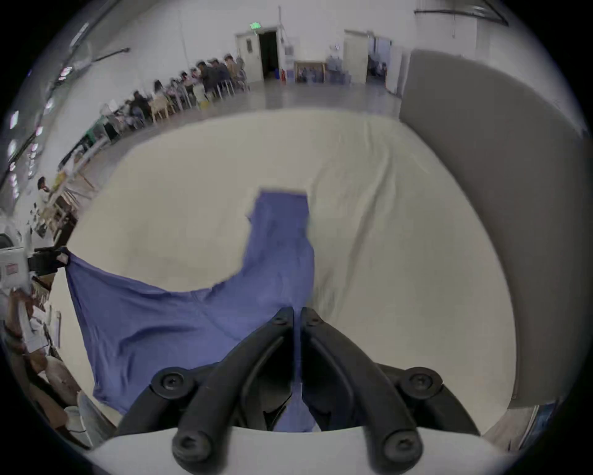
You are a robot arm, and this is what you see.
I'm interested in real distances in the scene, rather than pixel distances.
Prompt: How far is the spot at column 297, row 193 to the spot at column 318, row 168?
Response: 13.0 cm or so.

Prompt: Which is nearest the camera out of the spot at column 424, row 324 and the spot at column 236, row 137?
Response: The spot at column 424, row 324 is closer.

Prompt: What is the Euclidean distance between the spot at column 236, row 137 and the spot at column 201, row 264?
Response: Straight line: 58.6 cm.

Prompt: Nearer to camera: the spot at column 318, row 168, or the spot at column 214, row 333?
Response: The spot at column 214, row 333, I think.

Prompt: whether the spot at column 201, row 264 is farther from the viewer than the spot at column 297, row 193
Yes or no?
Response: no

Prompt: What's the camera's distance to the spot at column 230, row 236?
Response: Depth: 37.4 cm.

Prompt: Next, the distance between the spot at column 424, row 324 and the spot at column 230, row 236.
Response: About 44.4 cm.

